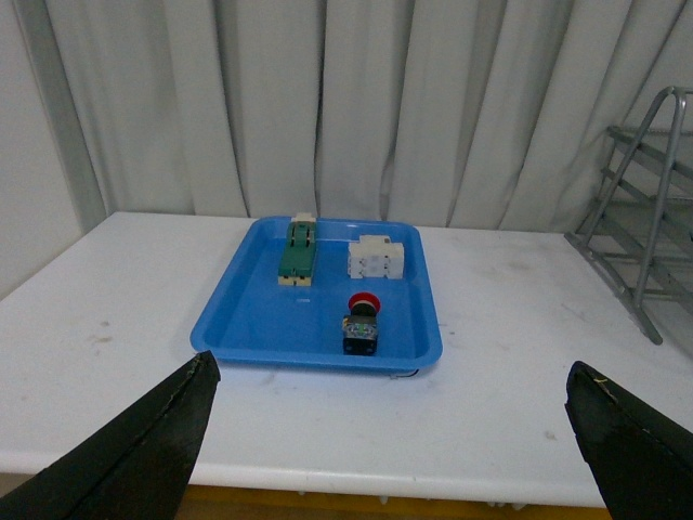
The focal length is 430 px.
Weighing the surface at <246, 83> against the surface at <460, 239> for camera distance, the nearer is the surface at <246, 83>.
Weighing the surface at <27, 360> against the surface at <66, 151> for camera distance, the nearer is the surface at <27, 360>.
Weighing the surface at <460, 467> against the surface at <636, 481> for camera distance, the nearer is the surface at <636, 481>.
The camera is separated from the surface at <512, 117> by 631mm.
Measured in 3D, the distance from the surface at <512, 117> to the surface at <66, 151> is 666mm.
